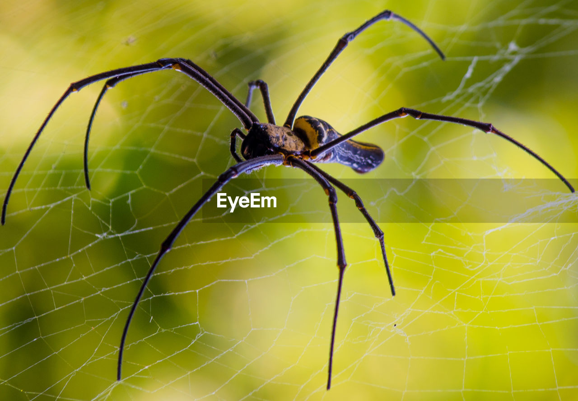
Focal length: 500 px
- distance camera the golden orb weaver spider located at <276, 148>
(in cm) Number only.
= 11.8
